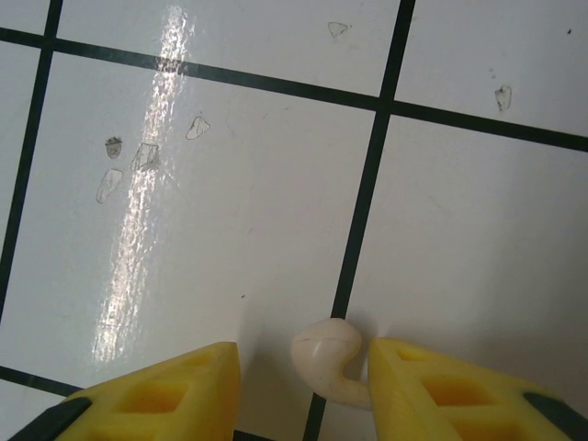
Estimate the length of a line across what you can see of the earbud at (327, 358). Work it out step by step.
Actual span ≈ 2.2 cm
Endpoints: (322, 321), (333, 401)
Apparent span = √((333 − 322)² + (401 − 321)²) = 81 px
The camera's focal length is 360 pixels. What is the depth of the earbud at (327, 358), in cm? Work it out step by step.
Distance = focal length × actual span ÷ apparent span = 360 × 2.2 ÷ 81 = 9.8 cm
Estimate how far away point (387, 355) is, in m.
0.078
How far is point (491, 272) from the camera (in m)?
0.096
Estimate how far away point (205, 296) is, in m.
0.103
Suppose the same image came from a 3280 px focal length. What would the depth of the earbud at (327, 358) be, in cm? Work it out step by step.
Distance = focal length × actual span ÷ apparent span = 3280 × 2.2 ÷ 81 = 89.1 cm
